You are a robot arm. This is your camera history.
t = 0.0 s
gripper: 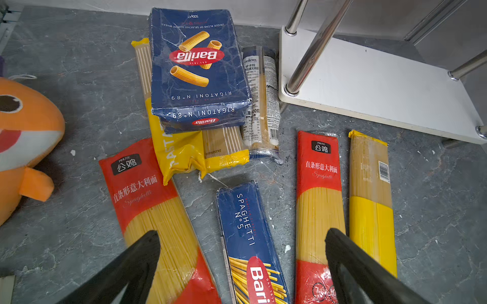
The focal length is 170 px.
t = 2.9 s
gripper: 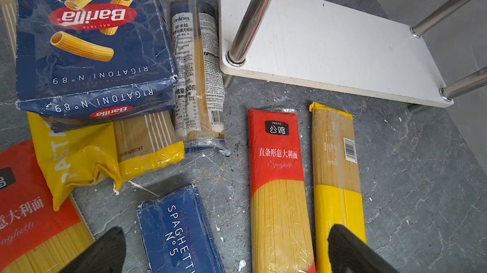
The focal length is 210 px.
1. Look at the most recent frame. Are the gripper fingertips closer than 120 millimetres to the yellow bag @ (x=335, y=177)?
no
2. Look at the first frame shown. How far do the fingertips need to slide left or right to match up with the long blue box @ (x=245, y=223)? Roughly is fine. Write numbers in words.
right: five millimetres
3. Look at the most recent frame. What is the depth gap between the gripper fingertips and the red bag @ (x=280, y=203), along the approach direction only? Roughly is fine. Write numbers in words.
one hundred forty-eight millimetres
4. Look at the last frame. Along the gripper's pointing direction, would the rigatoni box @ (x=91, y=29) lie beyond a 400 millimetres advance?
no
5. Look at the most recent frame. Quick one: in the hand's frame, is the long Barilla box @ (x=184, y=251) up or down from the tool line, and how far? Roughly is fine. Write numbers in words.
down: one hundred twenty-nine millimetres
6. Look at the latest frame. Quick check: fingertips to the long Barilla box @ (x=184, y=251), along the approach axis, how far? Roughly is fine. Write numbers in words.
eighty millimetres
